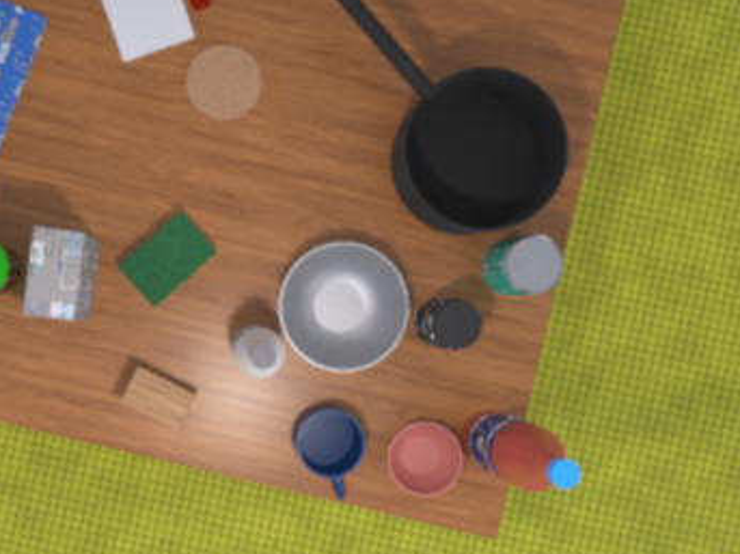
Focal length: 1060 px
- Guess how far the bottle at <518, 451> is from the lens.
- ~1.22 m.
- what is distance of the coaster at <223, 82> to the camera
- ~1.39 m.
- what is distance of the jar at <447, 324> to the camera
- ~1.31 m.
- Please report the distance between the lens and the spot at pixel <283, 509>.
- ~1.99 m.
- the depth at the spot at pixel <177, 471>?
- ~1.96 m.
- Give me the depth of the spot at pixel <160, 268>.
- ~1.34 m.
